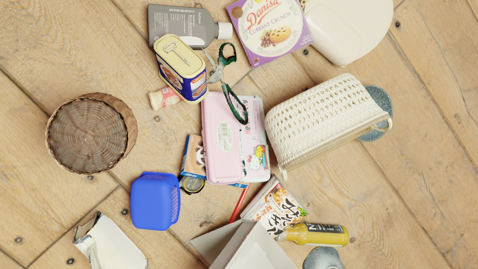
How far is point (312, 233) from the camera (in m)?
0.819
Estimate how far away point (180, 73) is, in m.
0.642
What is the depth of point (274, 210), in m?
0.720
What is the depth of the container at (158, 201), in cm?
71.0
